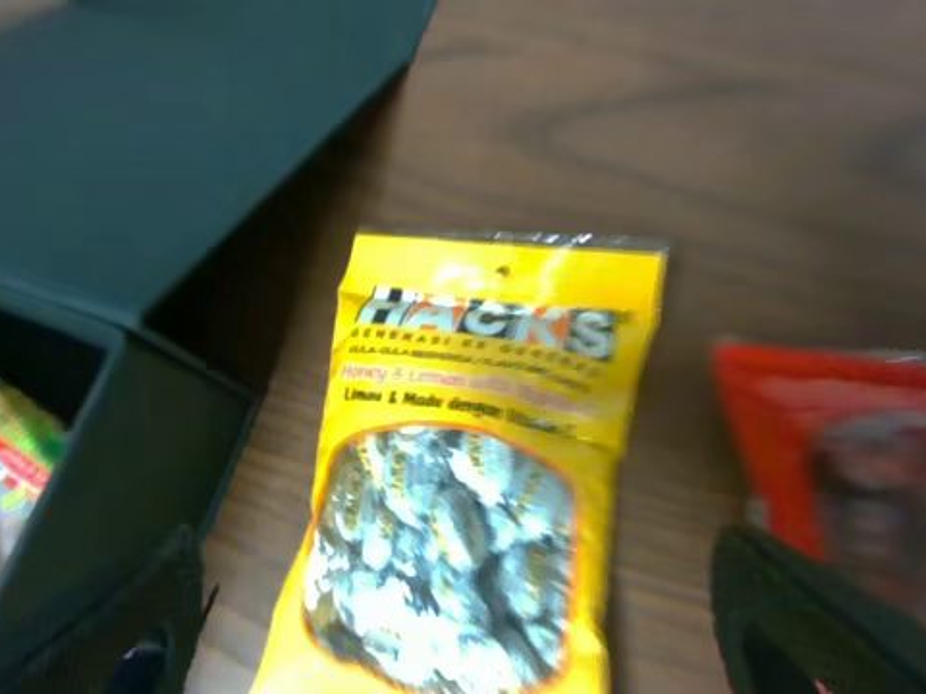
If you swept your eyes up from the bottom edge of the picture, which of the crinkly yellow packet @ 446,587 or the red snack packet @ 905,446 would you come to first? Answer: the crinkly yellow packet
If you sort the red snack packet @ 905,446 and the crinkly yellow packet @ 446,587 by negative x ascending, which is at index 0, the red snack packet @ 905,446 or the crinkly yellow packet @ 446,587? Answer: the red snack packet
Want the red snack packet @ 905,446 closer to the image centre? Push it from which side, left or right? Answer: right
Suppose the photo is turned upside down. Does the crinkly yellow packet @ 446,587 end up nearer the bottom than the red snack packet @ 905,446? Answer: no
